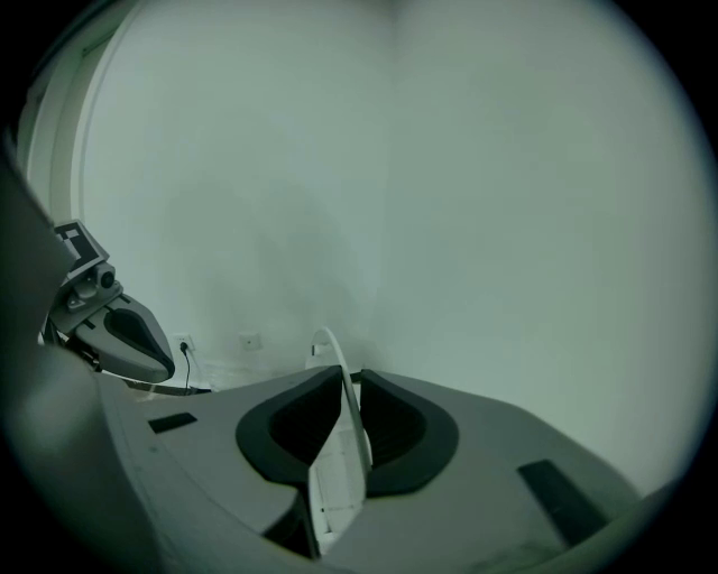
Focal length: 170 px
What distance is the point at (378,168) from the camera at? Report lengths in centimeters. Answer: 54.8 cm.
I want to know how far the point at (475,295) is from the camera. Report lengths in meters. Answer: 0.285 m.
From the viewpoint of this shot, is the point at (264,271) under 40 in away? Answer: Yes.
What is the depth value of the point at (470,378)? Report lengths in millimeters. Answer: 280 mm.
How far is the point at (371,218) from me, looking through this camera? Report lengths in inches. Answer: 24.2 in.
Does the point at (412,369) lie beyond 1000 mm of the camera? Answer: No.
